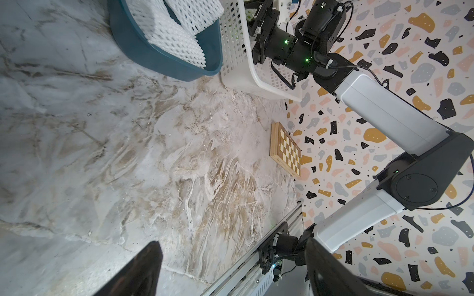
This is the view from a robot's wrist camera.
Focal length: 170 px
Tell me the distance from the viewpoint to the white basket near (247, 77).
around 32.6 cm
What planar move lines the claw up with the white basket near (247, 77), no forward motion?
2.6 cm right; 6.6 cm up
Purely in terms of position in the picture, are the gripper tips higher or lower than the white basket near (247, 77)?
lower
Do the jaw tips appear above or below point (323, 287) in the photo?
above
